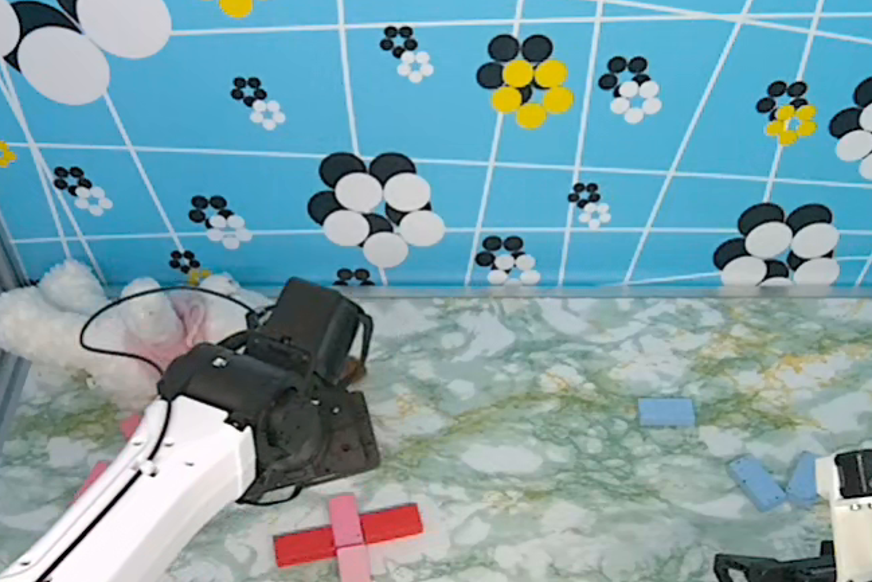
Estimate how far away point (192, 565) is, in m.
0.997
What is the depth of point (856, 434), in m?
1.097
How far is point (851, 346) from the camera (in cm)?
117.6
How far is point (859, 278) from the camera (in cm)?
125.2
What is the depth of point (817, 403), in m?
1.118
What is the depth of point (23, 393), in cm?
113.9
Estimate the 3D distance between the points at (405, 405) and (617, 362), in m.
0.257
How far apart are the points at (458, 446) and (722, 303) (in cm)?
39.8
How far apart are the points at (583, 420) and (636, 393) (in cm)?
7.6
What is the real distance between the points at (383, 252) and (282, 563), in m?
0.420
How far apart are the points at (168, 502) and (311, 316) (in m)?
0.185
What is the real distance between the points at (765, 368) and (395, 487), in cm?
45.6
